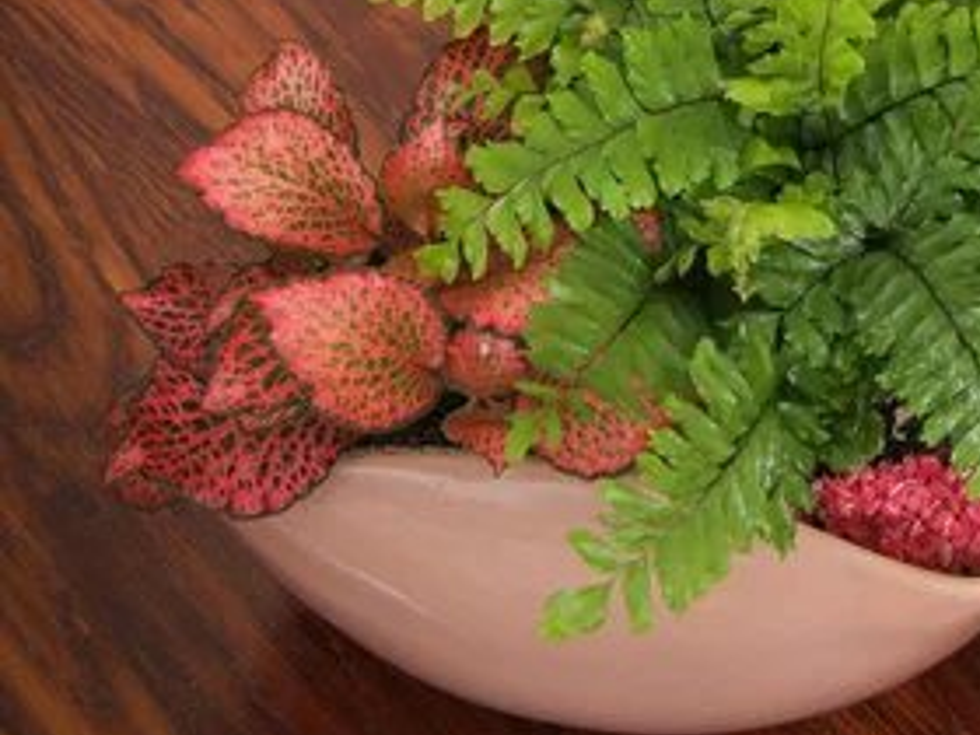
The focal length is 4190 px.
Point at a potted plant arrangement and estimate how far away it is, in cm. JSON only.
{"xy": [698, 75], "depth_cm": 103.6}
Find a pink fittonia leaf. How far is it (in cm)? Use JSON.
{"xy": [218, 449], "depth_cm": 103.7}
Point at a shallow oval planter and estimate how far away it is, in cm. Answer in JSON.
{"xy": [512, 554], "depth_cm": 103.7}
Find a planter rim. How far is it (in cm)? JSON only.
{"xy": [600, 481], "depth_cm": 101.5}
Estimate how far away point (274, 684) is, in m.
1.16
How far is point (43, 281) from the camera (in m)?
1.24
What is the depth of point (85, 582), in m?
1.18
